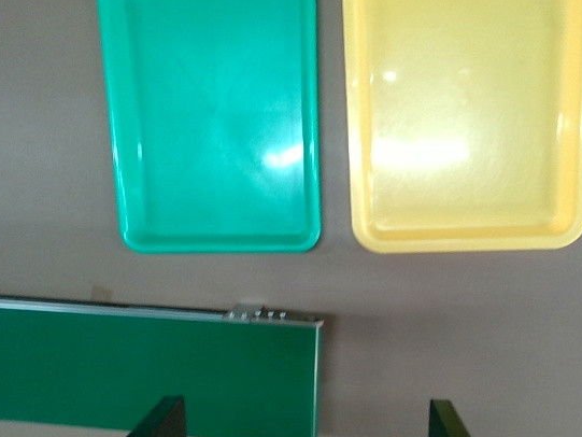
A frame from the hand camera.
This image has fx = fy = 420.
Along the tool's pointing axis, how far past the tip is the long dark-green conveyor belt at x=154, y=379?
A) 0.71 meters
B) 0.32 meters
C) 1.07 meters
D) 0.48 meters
B) 0.32 meters
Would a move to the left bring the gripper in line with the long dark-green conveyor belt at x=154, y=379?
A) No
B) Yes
B) Yes
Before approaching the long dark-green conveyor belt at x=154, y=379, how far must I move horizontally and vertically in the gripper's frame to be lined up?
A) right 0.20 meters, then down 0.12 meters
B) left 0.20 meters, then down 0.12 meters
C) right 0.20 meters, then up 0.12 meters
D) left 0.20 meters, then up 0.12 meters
B) left 0.20 meters, then down 0.12 meters
